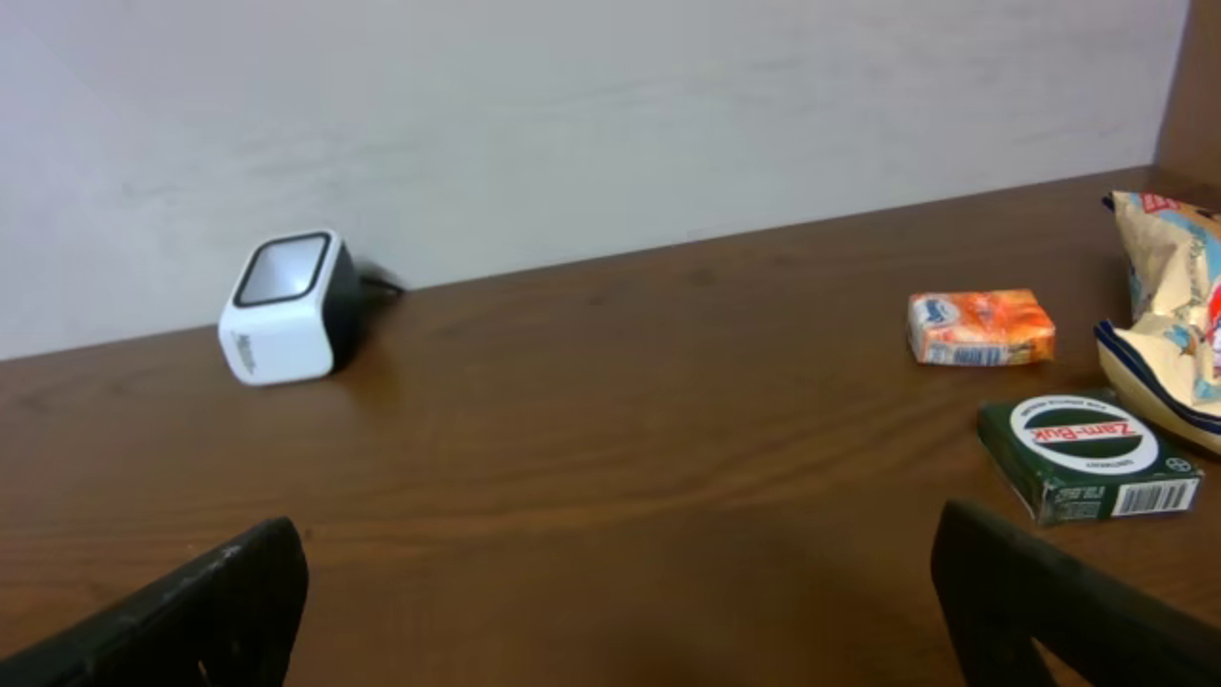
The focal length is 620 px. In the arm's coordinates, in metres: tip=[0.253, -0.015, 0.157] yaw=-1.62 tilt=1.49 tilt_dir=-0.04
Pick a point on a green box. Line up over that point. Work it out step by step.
Green box: at (1092, 468)
Going straight down, the gripper lands: below the image
Error right in the image ≈ 0.199 m
Error up in the image ≈ 0.152 m
Image right, in the arm's axes = (cos(yaw), sin(yaw)) = (cos(-1.62), sin(-1.62)) = (-0.049, -0.999)
Image up, in the arm's axes = (-sin(yaw), cos(yaw)) = (0.999, -0.049)
Move = error right × image right + error up × image up = 0.199 × (-0.049, -0.999) + 0.152 × (0.999, -0.049) = (0.142, -0.206) m
New position = tip + move = (0.253, -0.015) + (0.142, -0.206) = (0.395, -0.221) m
Length of the move = √(0.142² + (-0.206)²) = 0.250 m
Lined up before the move (within 0.02 m)? 0.250 ≥ 0.02, so no
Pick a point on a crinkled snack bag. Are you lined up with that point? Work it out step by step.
Crinkled snack bag: at (1158, 355)
Going straight down, the gripper lands: below the image
Error right in the image ≈ 0.247 m
Error up in the image ≈ 0.188 m
Image right, in the arm's axes = (cos(yaw), sin(yaw)) = (cos(-1.62), sin(-1.62)) = (-0.049, -0.999)
Image up, in the arm's axes = (-sin(yaw), cos(yaw)) = (0.999, -0.049)
Move = error right × image right + error up × image up = 0.247 × (-0.049, -0.999) + 0.188 × (0.999, -0.049) = (0.176, -0.256) m
New position = tip + move = (0.253, -0.015) + (0.176, -0.256) = (0.429, -0.271) m
Length of the move = √(0.176² + (-0.256)²) = 0.311 m
Lined up (within 0.02 m)? 0.311 ≥ 0.02, so no
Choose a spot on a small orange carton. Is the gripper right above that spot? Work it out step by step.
Small orange carton: at (977, 327)
Going straight down, the gripper lands: below the image
Error right in the image ≈ 0.211 m
Error up in the image ≈ 0.277 m
Image right, in the arm's axes = (cos(yaw), sin(yaw)) = (cos(-1.62), sin(-1.62)) = (-0.049, -0.999)
Image up, in the arm's axes = (-sin(yaw), cos(yaw)) = (0.999, -0.049)
Move = error right × image right + error up × image up = 0.211 × (-0.049, -0.999) + 0.277 × (0.999, -0.049) = (0.266, -0.224) m
New position = tip + move = (0.253, -0.015) + (0.266, -0.224) = (0.519, -0.239) m
Length of the move = √(0.266² + (-0.224)²) = 0.348 m
Lined up (within 0.02 m)? 0.348 ≥ 0.02, so no
